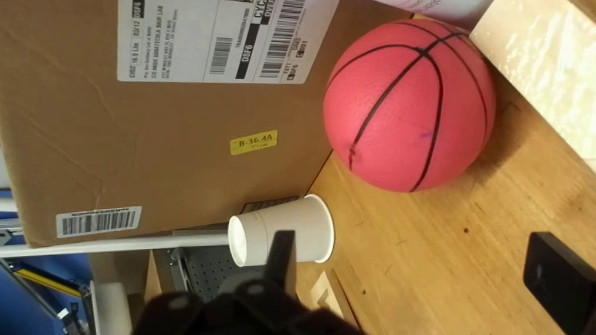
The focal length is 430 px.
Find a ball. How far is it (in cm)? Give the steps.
Location: (410, 107)
Opposite edges: (324, 117), (495, 94)
Size in the image = √((495 - 324)² + (117 - 94)²) = 173 px
True size ≈ 11.2 cm
Distance = focal length · true size / size in the image = 430 · 11.2 / 173 = 27.8 cm
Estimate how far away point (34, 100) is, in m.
0.30
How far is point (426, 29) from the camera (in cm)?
26.9
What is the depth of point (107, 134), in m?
0.35
